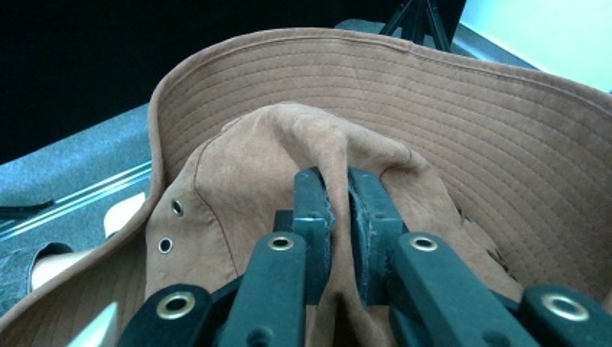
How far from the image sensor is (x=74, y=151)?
132.6 centimetres

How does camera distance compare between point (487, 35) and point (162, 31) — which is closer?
point (162, 31)

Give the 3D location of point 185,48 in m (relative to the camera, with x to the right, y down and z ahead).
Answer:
(-0.456, -0.473, 1.187)

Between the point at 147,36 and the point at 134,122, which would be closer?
the point at 147,36

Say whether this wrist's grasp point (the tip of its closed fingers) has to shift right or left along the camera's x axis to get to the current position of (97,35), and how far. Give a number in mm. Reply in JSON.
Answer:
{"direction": "left", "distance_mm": 665}

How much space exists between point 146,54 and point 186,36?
0.514 ft

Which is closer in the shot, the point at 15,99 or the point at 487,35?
the point at 15,99

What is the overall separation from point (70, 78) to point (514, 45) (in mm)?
1760

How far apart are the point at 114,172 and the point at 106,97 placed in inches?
11.68

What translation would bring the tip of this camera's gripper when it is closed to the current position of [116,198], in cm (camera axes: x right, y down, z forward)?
(-73.3, 9.2, 108.2)

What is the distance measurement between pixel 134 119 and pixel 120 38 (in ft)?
1.524

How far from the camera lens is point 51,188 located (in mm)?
1220

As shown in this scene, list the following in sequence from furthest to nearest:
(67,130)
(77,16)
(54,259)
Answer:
(67,130) → (77,16) → (54,259)

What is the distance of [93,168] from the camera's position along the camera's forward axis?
50.05 inches

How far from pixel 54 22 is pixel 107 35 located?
13.5 cm

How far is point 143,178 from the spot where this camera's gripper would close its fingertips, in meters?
1.300

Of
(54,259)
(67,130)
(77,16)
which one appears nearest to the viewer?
(54,259)

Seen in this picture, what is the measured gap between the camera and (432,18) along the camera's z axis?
139.7 cm

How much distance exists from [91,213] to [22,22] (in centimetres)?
64.1

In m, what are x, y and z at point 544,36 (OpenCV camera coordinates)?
(0.967, -0.550, 1.258)

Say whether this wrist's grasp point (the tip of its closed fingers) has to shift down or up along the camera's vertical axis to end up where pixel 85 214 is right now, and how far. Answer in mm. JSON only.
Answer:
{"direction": "down", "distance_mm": 148}

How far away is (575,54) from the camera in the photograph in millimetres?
1196

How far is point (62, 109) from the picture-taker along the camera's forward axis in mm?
1095

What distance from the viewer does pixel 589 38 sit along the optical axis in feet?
3.723

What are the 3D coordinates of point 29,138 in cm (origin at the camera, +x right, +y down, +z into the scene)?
(-97.0, -12.3, 109.5)

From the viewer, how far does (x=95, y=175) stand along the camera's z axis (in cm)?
125.0

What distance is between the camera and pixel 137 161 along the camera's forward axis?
128.1cm
